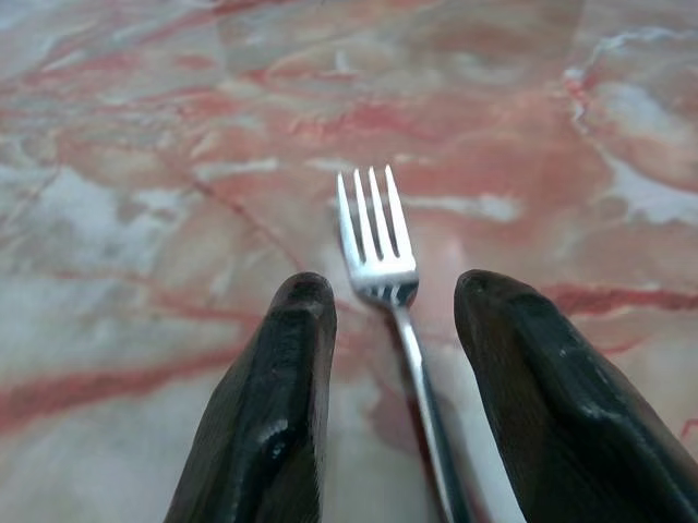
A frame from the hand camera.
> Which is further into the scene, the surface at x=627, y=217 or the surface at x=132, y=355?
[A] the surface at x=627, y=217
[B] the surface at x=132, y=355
A
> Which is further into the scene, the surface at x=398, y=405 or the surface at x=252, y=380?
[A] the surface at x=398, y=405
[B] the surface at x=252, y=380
A
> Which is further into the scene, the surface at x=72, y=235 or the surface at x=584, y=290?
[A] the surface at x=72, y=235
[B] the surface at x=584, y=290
A
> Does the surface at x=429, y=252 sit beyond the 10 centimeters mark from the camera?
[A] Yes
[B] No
A
